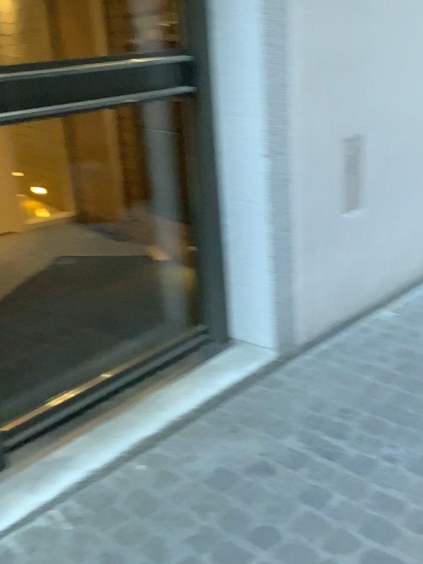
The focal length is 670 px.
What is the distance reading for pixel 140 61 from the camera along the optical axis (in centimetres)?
221

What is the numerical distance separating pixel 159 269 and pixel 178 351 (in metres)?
1.11

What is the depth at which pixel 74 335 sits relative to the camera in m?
2.96

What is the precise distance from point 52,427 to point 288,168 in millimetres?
1232

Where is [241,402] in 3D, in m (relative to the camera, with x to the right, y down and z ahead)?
(0.11, 0.43, 2.42)

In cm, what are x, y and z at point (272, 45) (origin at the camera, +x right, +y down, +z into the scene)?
(21, -81, 229)

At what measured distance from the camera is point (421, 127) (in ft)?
10.6

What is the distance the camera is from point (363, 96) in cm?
281

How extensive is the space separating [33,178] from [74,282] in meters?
1.34

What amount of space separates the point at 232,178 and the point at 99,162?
2.05m

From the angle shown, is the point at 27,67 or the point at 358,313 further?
the point at 358,313

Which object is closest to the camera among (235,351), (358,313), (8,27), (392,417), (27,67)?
(27,67)

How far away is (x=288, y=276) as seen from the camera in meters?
2.61

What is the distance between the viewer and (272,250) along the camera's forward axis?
8.20ft

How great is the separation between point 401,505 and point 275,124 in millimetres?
1306

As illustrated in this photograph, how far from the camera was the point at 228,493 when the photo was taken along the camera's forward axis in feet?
6.34

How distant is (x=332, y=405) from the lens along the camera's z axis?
2.38m

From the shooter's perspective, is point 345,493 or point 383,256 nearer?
point 345,493

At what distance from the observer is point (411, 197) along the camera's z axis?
3313 mm

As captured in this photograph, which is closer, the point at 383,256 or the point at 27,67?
the point at 27,67

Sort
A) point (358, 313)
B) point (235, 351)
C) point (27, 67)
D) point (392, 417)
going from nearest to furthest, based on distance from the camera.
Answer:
1. point (27, 67)
2. point (392, 417)
3. point (235, 351)
4. point (358, 313)

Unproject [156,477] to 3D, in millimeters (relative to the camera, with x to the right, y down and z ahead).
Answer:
(-164, 580, 2006)

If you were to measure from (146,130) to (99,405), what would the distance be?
1972mm
